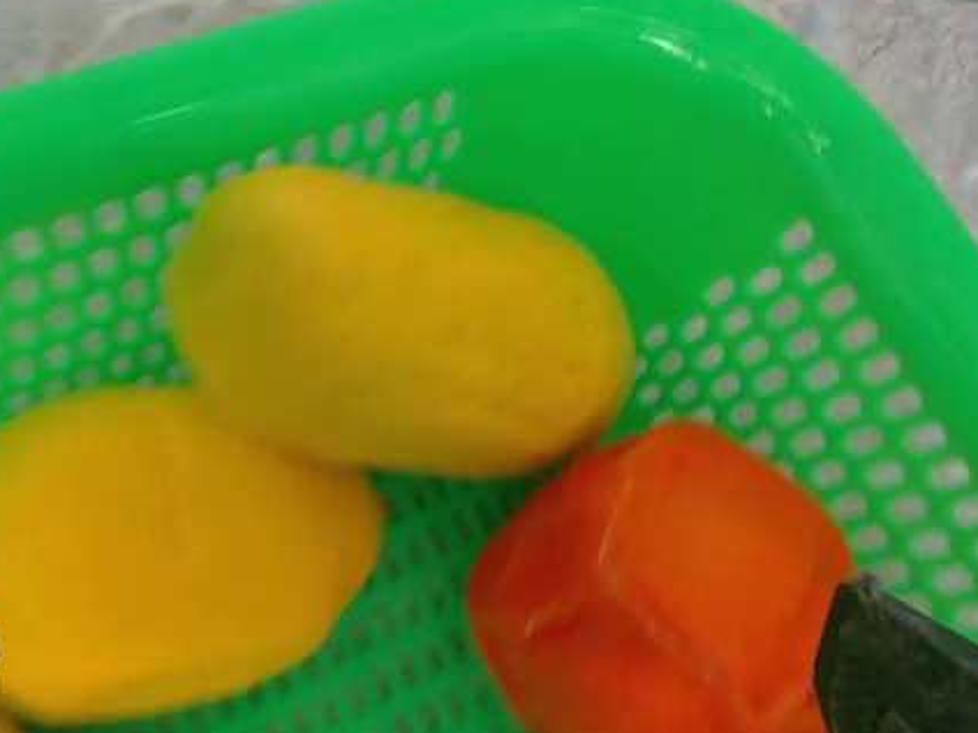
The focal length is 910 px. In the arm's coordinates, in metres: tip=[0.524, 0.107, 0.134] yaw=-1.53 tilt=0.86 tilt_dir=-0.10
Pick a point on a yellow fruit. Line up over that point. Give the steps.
Yellow fruit: at (394, 327)
Going straight down, the gripper lands at: (317, 660)
Error right in the image ≈ 0.004 m
Error up in the image ≈ 0.049 m
Image right, in the arm's axes = (cos(yaw), sin(yaw)) = (cos(-1.53), sin(-1.53)) = (0.041, -0.999)
Image up, in the arm's axes = (-sin(yaw), cos(yaw)) = (0.999, 0.041)
Move = error right * image right + error up * image up = 0.004 * (0.041, -0.999) + 0.049 * (0.999, 0.041) = (0.049, -0.002) m
Goal = tip + move = (0.524, 0.107) + (0.049, -0.002) = (0.573, 0.105) m
Length of the move = sqrt(0.049^2 + (-0.002)^2) = 0.049 m
Already lined up (within 0.02 m)? 0.049 >= 0.02, so no
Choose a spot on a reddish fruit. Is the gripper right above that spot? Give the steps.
Reddish fruit: at (650, 595)
Going straight down, the gripper lands at: (317, 660)
Error right in the image ≈ 0.052 m
Error up in the image ≈ 0.010 m
Image right, in the arm's axes = (cos(yaw), sin(yaw)) = (cos(-1.53), sin(-1.53)) = (0.041, -0.999)
Image up, in the arm's axes = (-sin(yaw), cos(yaw)) = (0.999, 0.041)
Move = error right * image right + error up * image up = 0.052 * (0.041, -0.999) + 0.010 * (0.999, 0.041) = (0.012, -0.052) m
Goal = tip + move = (0.524, 0.107) + (0.012, -0.052) = (0.536, 0.055) m
Length of the move = sqrt(0.012^2 + (-0.052)^2) = 0.053 m
Lined up (within 0.02 m)? 0.053 >= 0.02, so no
